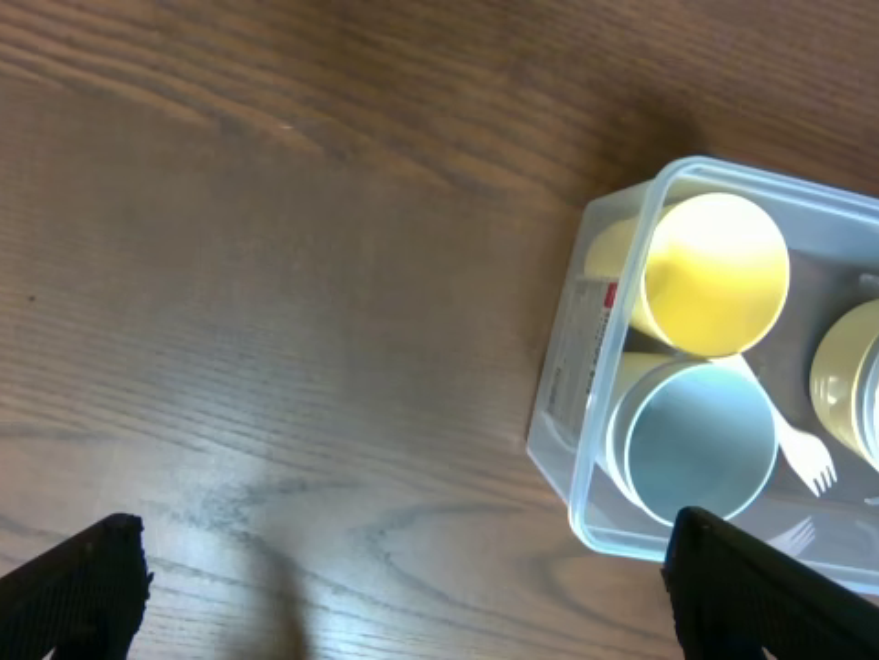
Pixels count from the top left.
(1) What is the current distance between the fingertips and the white fork @ (803, 448), in centimeters? Tell me briefly.
Solution: 41 cm away.
(2) My fingers vs the yellow cup @ (713, 285): how far apart, left to right, in centimeters? Tell me briefly.
Solution: Looks like 17 cm to the right.
(3) How far does the camera sit from the yellow cup @ (713, 285), in centimeters? Tell me briefly.
Solution: It's about 31 cm away.
